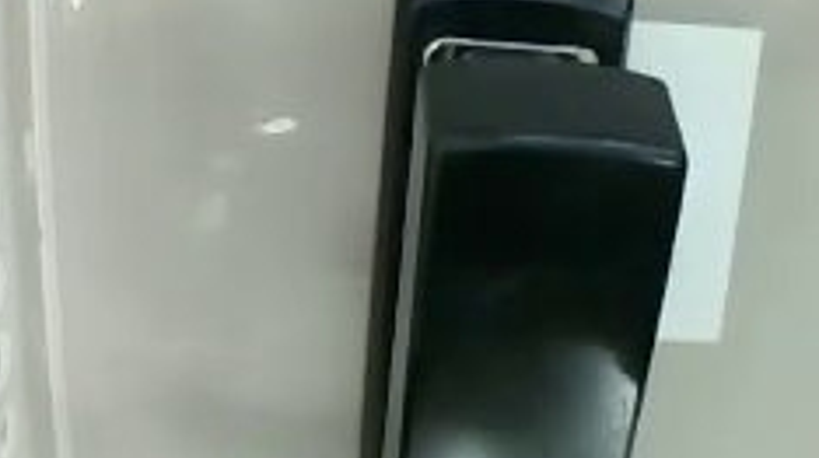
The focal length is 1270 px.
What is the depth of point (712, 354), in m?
0.20
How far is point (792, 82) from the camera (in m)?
0.19
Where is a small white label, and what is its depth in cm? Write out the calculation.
Pixel: (708, 68)
Edges: (676, 341), (696, 27)
Apparent span = √((696 - 676)² + (341 - 27)²) = 315 px
Real span ≈ 4.9 cm
Depth = focal length × real span / apparent span = 1270 × 4.9 / 315 = 19.8 cm
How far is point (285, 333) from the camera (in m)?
0.19
